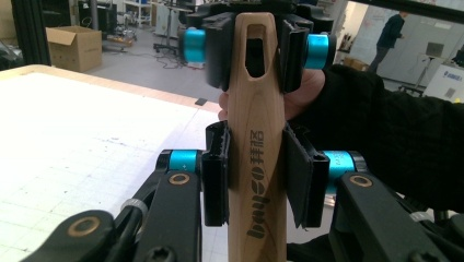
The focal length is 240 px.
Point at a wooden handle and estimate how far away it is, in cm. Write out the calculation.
Position in the image: (256, 118)
Edge pixels: (232, 137), (281, 137)
Span in pixels = 281 − 232 = 49 px
Physical span ≈ 1.8 cm
Distance = focal length × physical span ÷ span in pixels = 240 × 1.8 ÷ 49 = 8.8 cm
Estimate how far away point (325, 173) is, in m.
0.071
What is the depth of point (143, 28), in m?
4.348
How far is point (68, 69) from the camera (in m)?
2.293
